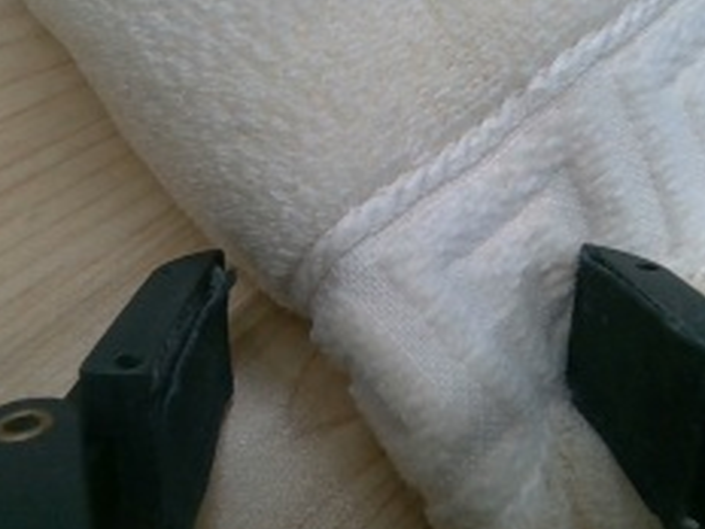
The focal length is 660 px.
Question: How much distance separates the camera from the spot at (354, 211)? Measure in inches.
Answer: Around 3.6 inches.

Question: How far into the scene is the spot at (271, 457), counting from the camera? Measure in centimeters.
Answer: I'd estimate 10.4 centimeters.

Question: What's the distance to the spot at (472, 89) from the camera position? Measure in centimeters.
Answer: 10.1 centimeters.

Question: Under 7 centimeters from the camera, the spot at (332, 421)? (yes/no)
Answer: No

